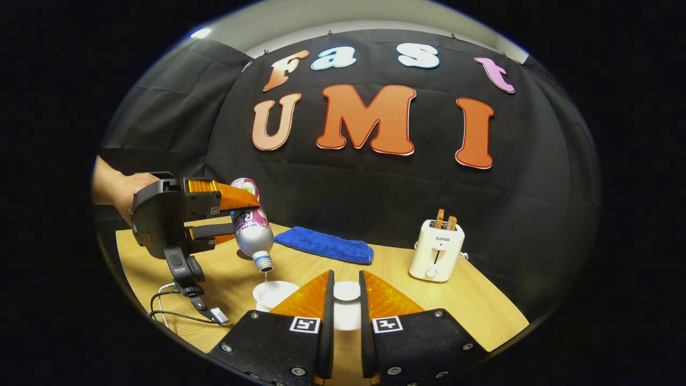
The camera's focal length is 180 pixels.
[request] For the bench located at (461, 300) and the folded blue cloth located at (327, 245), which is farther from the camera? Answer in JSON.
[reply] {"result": "folded blue cloth"}
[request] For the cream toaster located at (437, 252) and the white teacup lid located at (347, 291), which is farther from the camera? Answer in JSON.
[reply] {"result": "cream toaster"}
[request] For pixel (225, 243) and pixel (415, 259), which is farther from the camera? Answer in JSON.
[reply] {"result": "pixel (225, 243)"}
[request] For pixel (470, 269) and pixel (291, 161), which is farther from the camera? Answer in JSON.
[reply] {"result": "pixel (291, 161)"}
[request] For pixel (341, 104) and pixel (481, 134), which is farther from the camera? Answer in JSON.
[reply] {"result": "pixel (341, 104)"}
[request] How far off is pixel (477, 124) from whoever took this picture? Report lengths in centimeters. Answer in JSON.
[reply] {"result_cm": 39.9}
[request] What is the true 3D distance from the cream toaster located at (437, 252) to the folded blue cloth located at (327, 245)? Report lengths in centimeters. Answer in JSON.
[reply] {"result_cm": 35.6}
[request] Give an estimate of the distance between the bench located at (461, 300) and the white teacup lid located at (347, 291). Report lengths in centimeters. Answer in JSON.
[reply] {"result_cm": 35.3}
